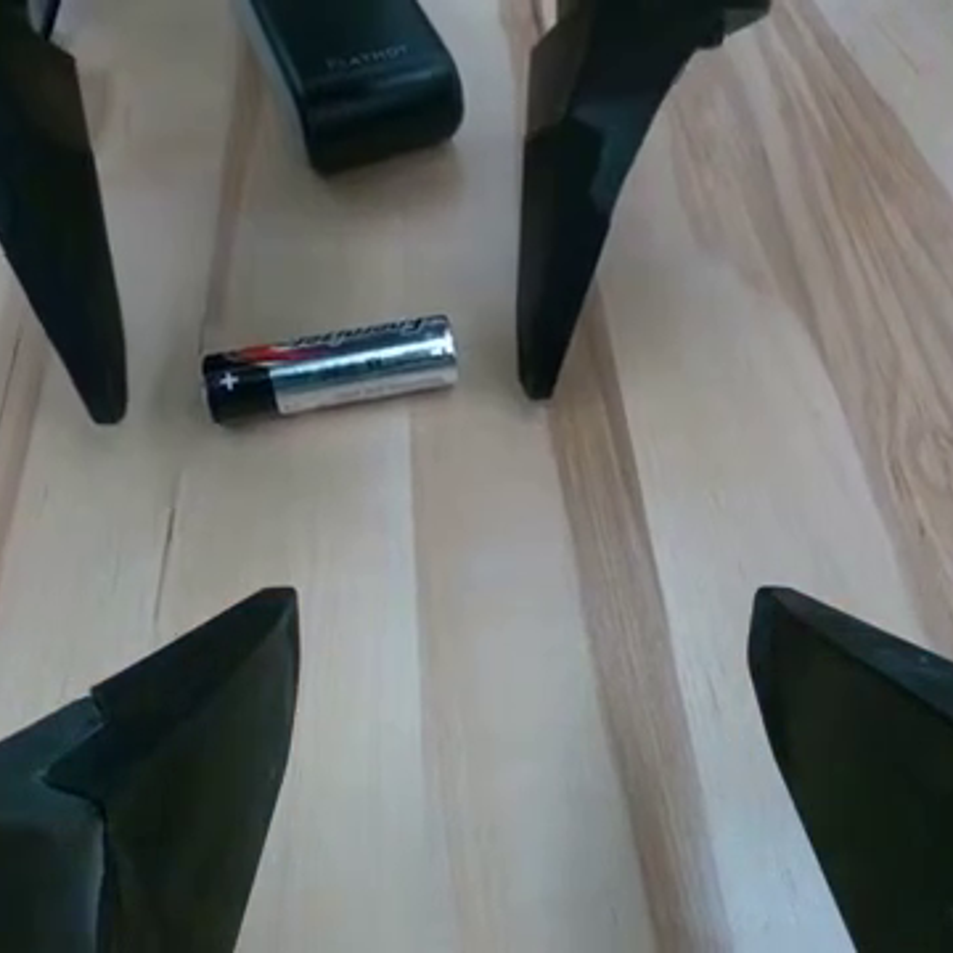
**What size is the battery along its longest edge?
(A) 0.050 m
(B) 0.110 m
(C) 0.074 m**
A

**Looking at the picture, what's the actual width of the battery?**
0.014 m

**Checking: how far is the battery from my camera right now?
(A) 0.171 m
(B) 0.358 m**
A

